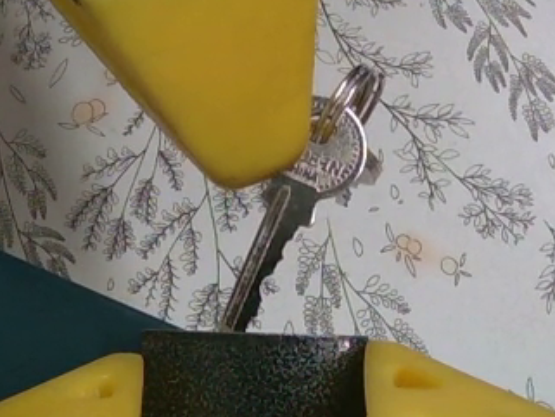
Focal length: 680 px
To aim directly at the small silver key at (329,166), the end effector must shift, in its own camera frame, up.
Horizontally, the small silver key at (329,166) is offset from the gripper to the right.
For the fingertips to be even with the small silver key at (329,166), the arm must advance 2.2 centimetres.
